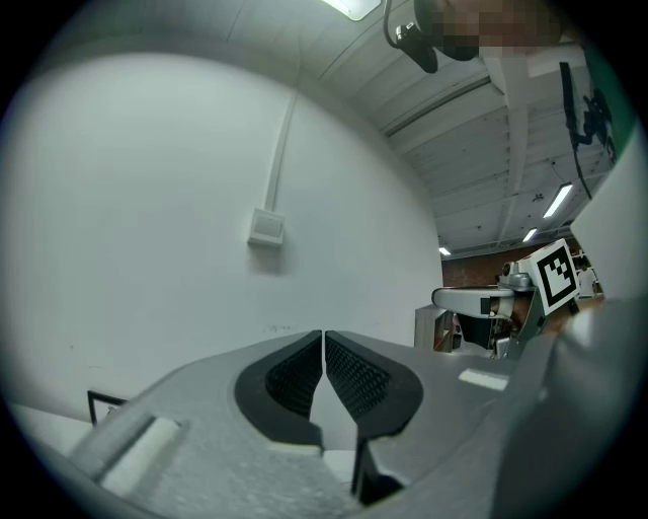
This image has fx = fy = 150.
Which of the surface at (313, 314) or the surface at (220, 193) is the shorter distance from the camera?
The surface at (220, 193)
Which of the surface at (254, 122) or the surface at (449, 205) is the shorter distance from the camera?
The surface at (254, 122)
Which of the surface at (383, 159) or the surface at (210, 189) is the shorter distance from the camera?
The surface at (210, 189)
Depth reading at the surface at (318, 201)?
Roughly 21.9 inches
